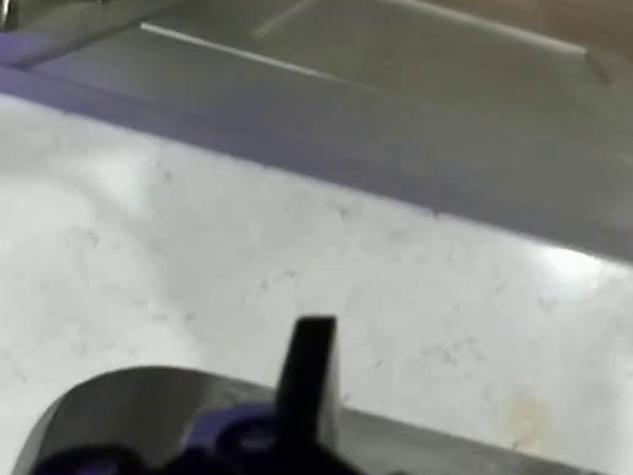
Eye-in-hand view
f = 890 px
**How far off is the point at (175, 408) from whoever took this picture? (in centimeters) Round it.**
39

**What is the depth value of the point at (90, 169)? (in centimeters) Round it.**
35

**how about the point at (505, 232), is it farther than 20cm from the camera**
yes

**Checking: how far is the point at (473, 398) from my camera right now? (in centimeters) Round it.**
37

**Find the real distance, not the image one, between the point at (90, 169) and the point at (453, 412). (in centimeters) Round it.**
17

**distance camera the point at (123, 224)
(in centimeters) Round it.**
36

